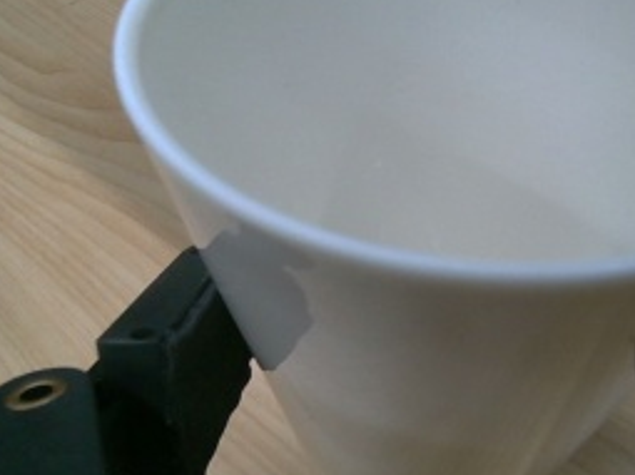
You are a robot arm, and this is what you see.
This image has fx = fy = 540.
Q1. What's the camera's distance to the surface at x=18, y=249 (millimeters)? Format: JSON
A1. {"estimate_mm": 248}

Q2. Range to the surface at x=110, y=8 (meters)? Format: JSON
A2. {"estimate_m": 0.373}

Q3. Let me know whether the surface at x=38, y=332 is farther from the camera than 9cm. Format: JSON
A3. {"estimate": true}

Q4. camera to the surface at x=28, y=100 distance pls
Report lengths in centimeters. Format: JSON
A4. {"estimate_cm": 31.5}

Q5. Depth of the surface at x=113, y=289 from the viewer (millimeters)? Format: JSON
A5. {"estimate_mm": 230}

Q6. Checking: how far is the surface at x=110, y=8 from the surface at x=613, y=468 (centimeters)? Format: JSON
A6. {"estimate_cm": 38.4}

